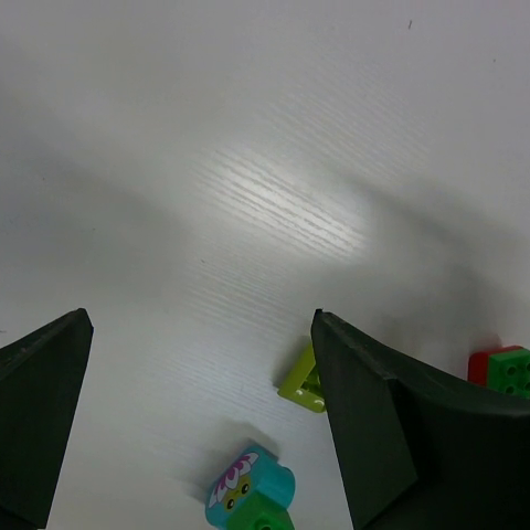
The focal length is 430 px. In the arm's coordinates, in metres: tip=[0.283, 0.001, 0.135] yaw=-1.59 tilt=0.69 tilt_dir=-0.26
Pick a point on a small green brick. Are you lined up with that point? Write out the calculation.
Small green brick: pixel (510, 370)
Going straight down, the gripper lands at: (168, 254)
Error right in the image ≈ 0.242 m
Error up in the image ≈ -0.090 m
Image right, in the arm's axes = (cos(yaw), sin(yaw)) = (cos(-1.59), sin(-1.59)) = (-0.019, -1.000)
Image up, in the arm's axes = (-sin(yaw), cos(yaw)) = (1.000, -0.019)
Move = error right × image right + error up × image up = 0.242 × (-0.019, -1.000) + (-0.090) × (1.000, -0.019) = (-0.095, -0.240) m
Target = tip + move = (0.283, 0.001) + (-0.095, -0.240) = (0.188, -0.239) m
Length of the move = √((-0.095)² + (-0.240)²) = 0.258 m
Lined up (within 0.02 m)? 0.258 ≥ 0.02, so no
